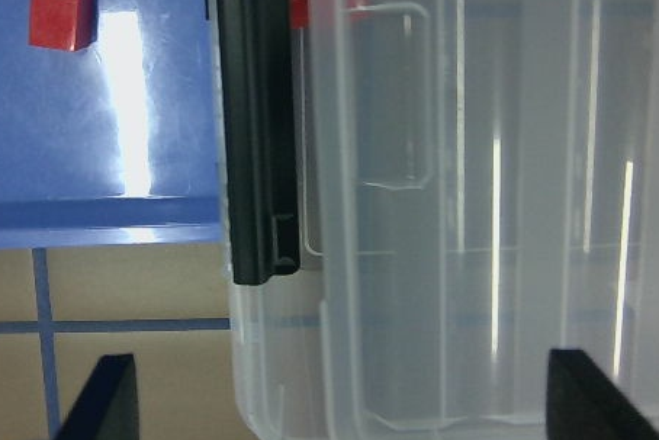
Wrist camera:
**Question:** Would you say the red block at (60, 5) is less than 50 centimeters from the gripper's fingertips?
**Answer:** Yes.

